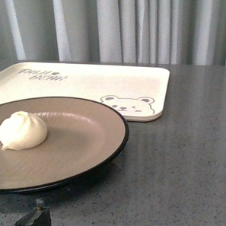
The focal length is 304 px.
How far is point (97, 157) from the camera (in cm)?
33.6
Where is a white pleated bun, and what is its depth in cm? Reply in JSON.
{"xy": [22, 129], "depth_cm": 36.4}
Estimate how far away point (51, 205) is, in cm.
32.2
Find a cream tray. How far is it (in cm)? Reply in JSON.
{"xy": [74, 83], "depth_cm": 65.2}
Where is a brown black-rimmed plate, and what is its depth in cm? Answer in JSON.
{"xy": [74, 151], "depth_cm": 37.4}
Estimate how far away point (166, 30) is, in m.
0.740
